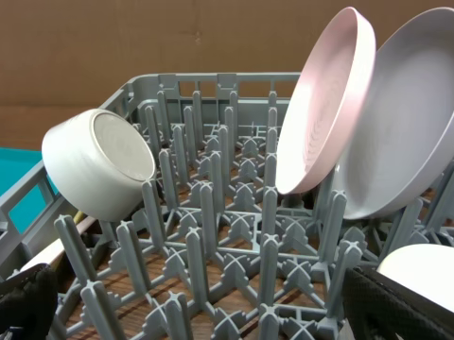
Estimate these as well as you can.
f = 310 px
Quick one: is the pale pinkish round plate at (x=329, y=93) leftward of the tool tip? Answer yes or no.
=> No
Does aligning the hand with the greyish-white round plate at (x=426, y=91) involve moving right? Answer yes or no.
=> Yes
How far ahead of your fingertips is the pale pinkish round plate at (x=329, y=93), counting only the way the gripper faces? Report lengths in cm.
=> Only counting the approach direction, the pale pinkish round plate at (x=329, y=93) is forward of the fingertip plane by 26.7 cm.
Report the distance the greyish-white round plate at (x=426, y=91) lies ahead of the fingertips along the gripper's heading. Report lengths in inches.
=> Moving straight along its axis, the tool tip reaches the level of the greyish-white round plate at (x=426, y=91) after 7.1 in.
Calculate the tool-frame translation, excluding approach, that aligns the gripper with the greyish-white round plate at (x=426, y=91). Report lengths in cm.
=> Aligning the claw with the greyish-white round plate at (x=426, y=91) in the gripper frame takes 18.3 cm right and 2.6 cm up.
